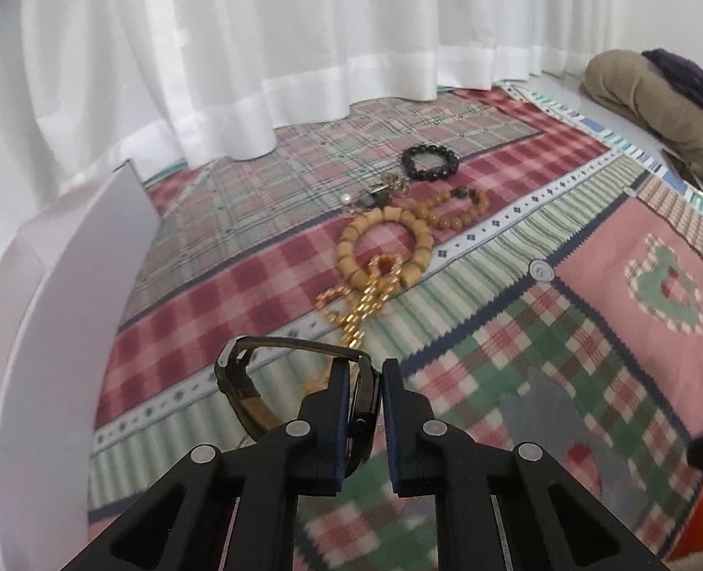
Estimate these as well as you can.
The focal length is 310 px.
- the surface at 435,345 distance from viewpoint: 19.5 cm
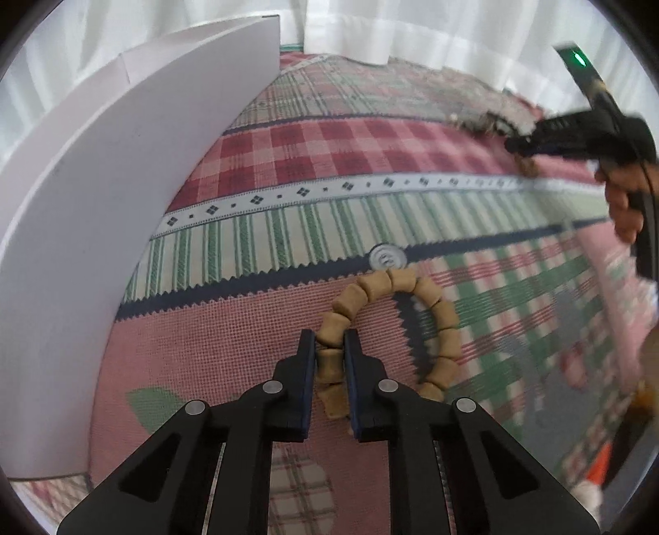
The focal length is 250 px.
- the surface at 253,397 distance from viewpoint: 7.2 cm
